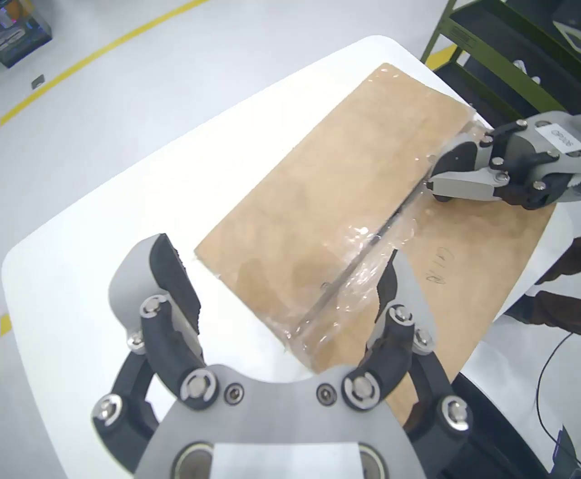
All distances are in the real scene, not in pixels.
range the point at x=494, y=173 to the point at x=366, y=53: 0.477 meters
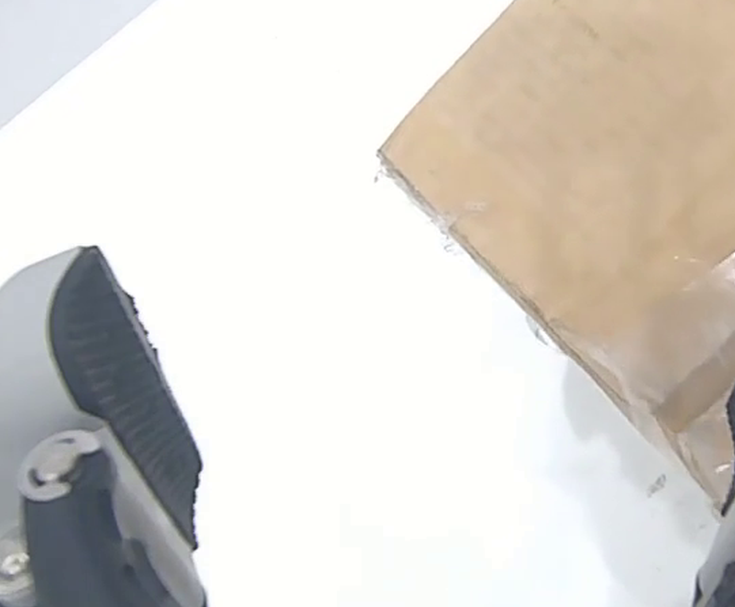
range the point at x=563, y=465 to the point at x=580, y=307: 0.180 meters
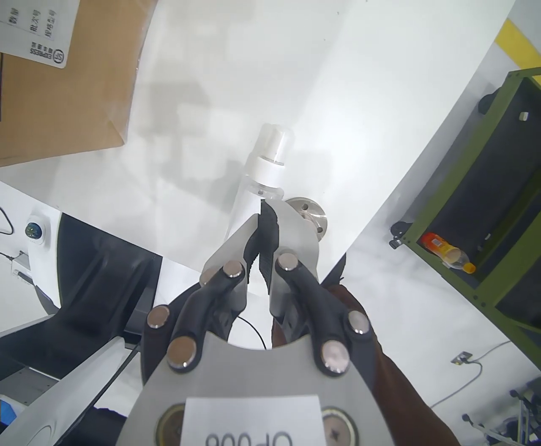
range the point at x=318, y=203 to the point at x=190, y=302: 0.160 meters
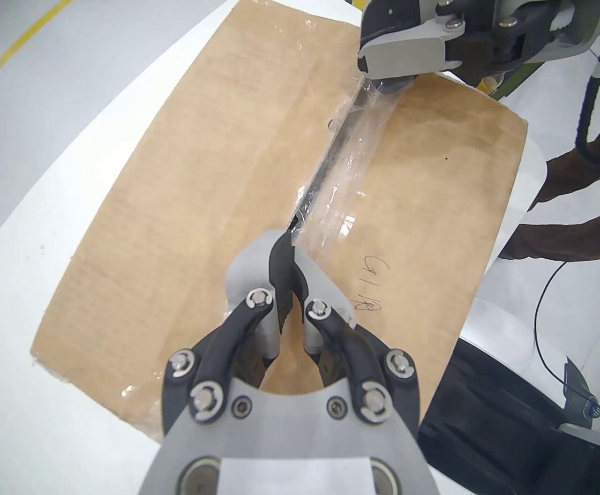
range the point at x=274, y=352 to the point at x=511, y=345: 0.731 meters
